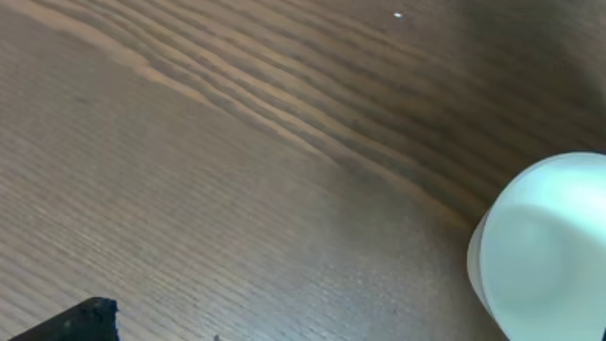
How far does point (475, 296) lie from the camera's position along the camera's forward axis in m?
0.25

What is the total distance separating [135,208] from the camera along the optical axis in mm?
283

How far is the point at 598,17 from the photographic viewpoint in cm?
26.9

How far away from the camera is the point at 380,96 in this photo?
27.7 centimetres

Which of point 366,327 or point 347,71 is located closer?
point 366,327

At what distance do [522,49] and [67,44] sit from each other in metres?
0.26

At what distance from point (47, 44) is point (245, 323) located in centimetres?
19.9

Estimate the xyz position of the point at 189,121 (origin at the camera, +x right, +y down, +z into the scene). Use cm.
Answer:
(-6.2, -2.8, 28.9)

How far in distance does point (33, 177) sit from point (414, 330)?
0.726ft

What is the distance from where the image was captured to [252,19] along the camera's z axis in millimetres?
296

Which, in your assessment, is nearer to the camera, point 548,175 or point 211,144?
point 548,175

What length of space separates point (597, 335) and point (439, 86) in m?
0.14

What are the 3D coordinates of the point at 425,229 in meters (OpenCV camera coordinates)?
(0.064, 0.030, 0.261)

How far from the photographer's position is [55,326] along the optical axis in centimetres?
8.6

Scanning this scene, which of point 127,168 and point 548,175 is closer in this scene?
point 548,175

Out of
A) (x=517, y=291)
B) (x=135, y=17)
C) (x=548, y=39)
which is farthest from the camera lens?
(x=135, y=17)

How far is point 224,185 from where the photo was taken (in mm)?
279

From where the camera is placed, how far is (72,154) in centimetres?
29.4

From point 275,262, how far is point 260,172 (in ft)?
0.16

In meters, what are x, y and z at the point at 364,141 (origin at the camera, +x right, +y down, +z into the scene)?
(0.034, -0.016, 0.274)

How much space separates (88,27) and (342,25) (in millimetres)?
150

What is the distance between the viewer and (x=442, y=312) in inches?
9.93

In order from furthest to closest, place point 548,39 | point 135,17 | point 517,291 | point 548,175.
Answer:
point 135,17, point 548,39, point 517,291, point 548,175
